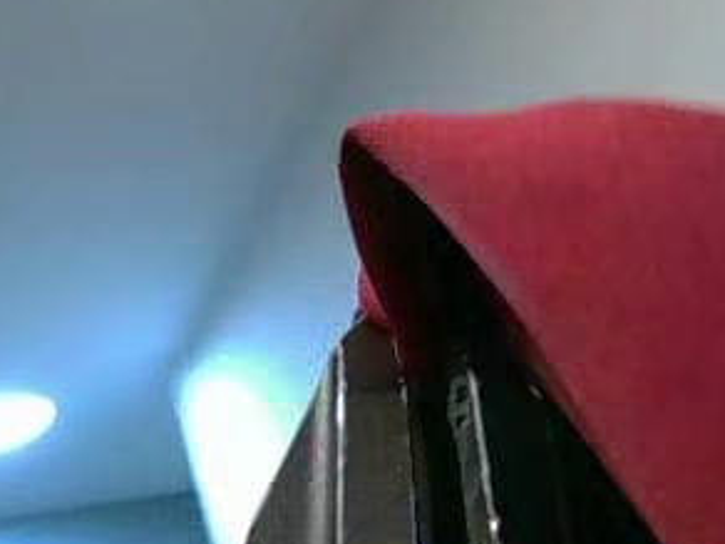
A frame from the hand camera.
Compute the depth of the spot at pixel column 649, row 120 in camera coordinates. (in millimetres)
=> 81 mm
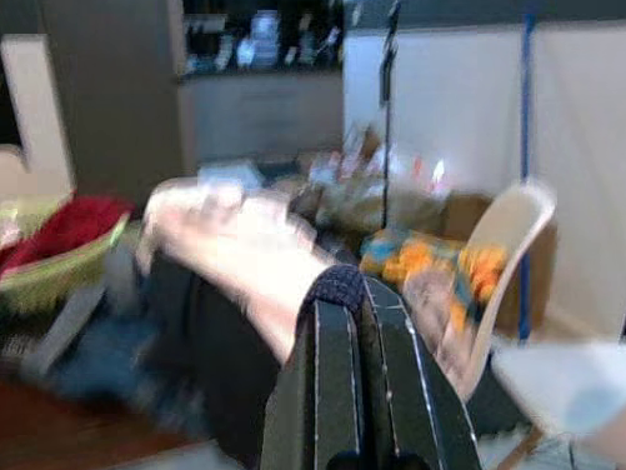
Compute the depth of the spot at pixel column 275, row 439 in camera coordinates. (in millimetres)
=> 73 mm
